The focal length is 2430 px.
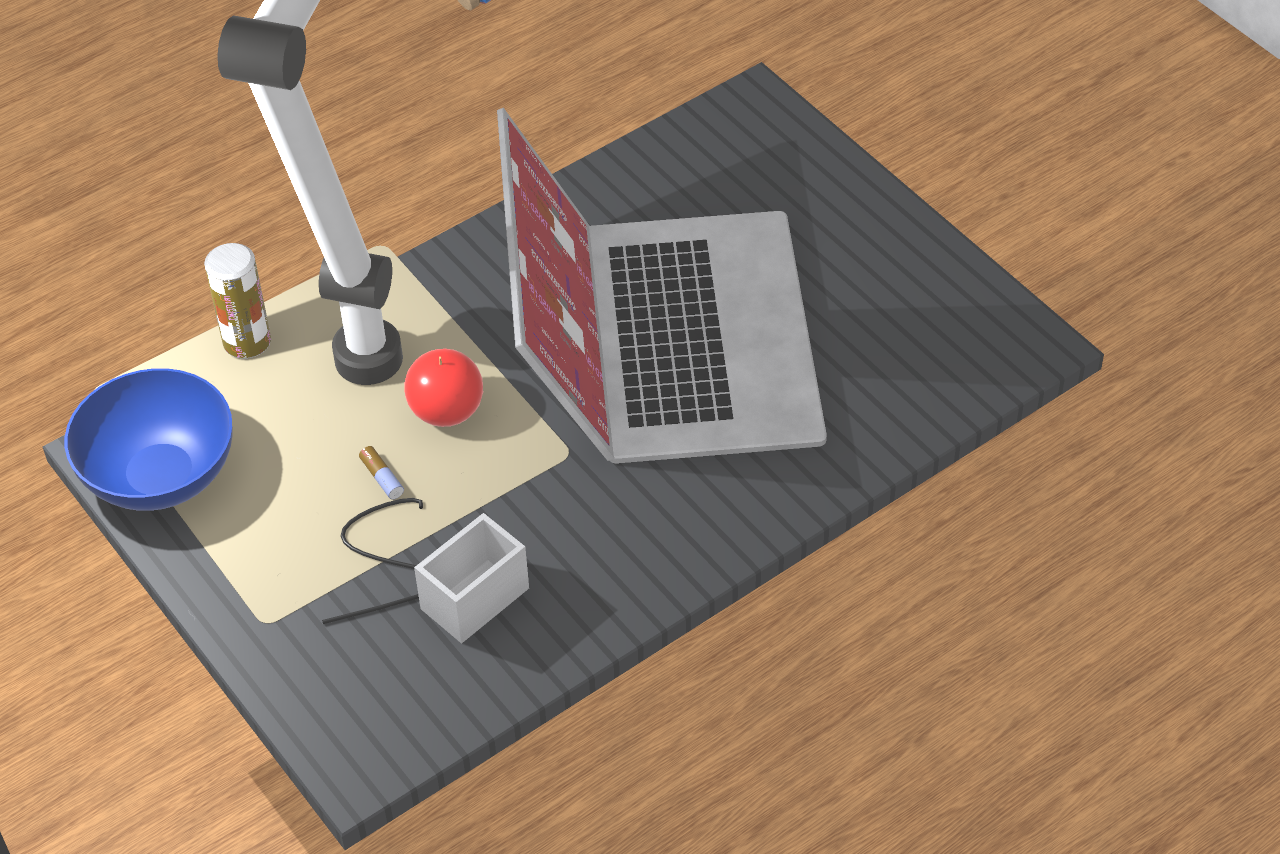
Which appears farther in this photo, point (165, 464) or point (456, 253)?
point (456, 253)

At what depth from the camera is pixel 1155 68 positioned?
3.870m

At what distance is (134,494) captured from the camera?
2.526m

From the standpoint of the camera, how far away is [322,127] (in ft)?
12.538

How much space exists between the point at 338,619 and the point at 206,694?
2.589ft

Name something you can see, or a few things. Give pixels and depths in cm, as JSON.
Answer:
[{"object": "battery", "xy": [381, 472], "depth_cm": 252.2}, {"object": "can", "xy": [238, 300], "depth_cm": 257.3}]

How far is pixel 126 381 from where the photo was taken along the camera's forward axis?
2.554 m

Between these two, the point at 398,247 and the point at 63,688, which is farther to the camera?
the point at 398,247

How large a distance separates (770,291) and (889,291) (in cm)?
13.3

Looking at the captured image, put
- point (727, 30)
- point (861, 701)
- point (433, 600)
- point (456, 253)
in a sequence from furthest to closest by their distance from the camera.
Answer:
1. point (727, 30)
2. point (861, 701)
3. point (456, 253)
4. point (433, 600)

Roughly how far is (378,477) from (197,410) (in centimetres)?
21.3

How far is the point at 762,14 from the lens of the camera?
397.1cm

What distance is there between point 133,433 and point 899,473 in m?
0.809

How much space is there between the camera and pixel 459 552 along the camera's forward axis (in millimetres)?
2417

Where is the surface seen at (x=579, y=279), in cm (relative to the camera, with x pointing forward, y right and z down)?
(264.3, -6.6, -16.1)

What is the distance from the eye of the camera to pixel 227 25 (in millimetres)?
2137

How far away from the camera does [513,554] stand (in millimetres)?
2387

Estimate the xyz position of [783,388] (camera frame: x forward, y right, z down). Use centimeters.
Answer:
(259.3, 15.3, -4.1)
